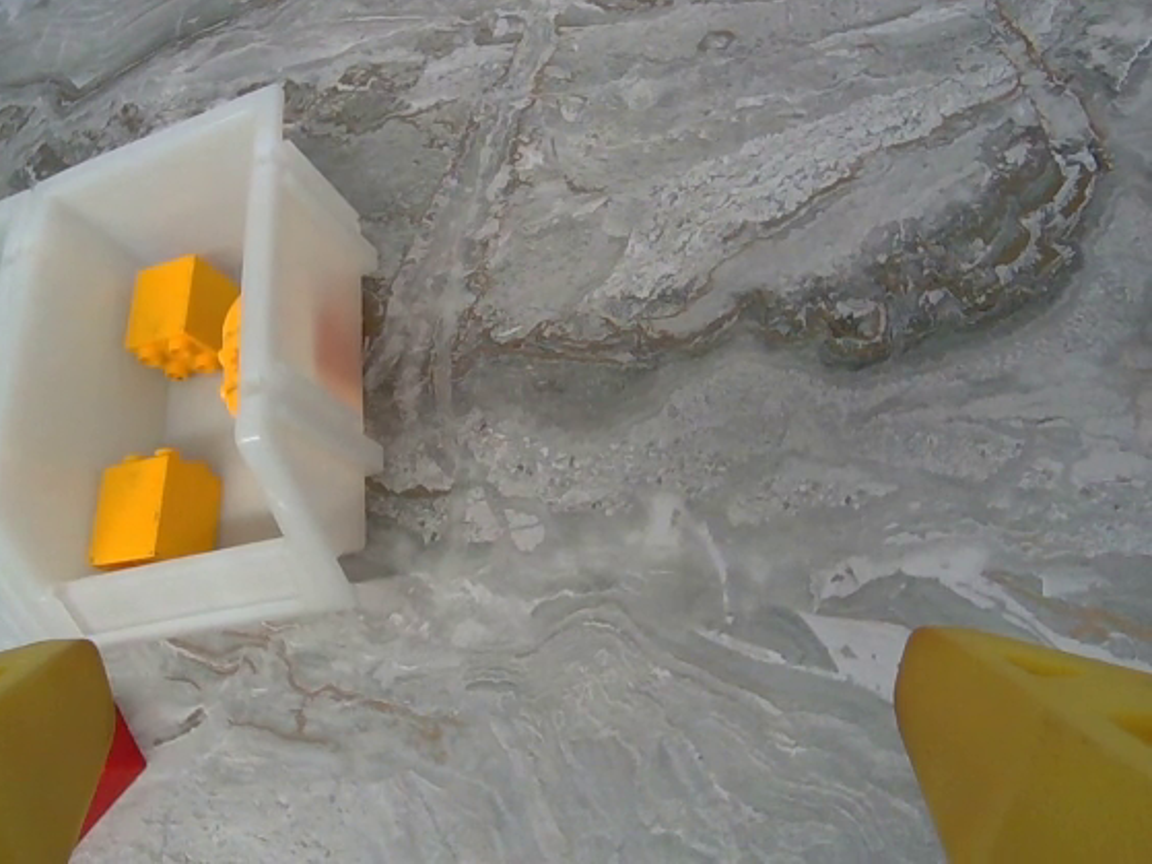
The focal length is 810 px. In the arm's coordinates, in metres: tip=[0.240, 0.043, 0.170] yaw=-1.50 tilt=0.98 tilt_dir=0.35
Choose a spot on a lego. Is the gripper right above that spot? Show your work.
Lego: pixel (159, 502)
Where the gripper would land: (725, 735)
Error right in the image ≈ -0.184 m
Error up in the image ≈ 0.083 m
Image right, in the arm's axes = (cos(yaw), sin(yaw)) = (cos(-1.50), sin(-1.50)) = (0.071, -0.997)
Image up, in the arm's axes = (-sin(yaw), cos(yaw)) = (0.997, 0.071)
Move = error right × image right + error up × image up = -0.184 × (0.071, -0.997) + 0.083 × (0.997, 0.071) = (0.070, 0.189) m
Target = tip + move = (0.240, 0.043) + (0.070, 0.189) = (0.310, 0.232) m
Length of the move = √(0.070² + 0.189²) = 0.202 m
Lined up (within 0.02 m)? 0.202 ≥ 0.02, so no
